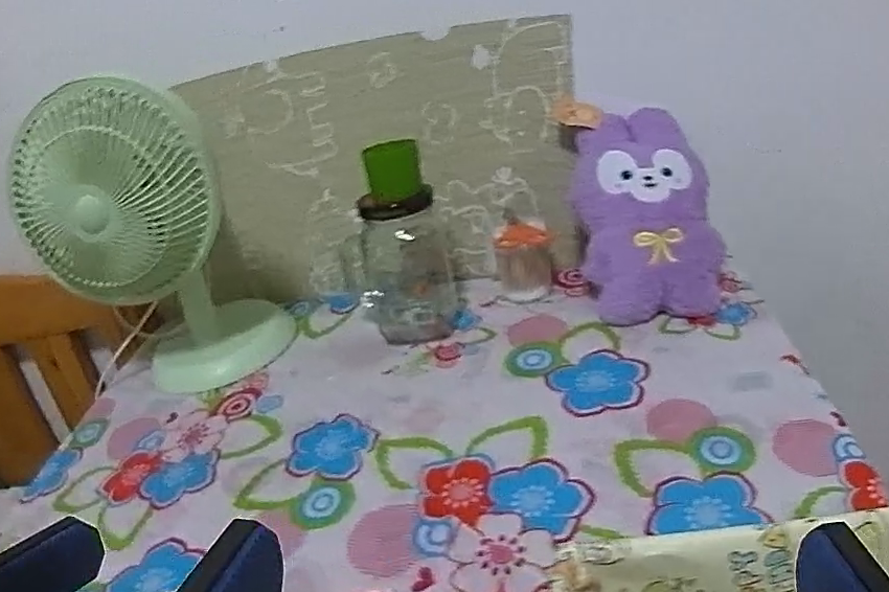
The real width of the purple plush is roughly 11.7 centimetres.
The purple plush sits 58.3 centimetres from the camera.
The camera is separated from the green lid by 53.5 centimetres.
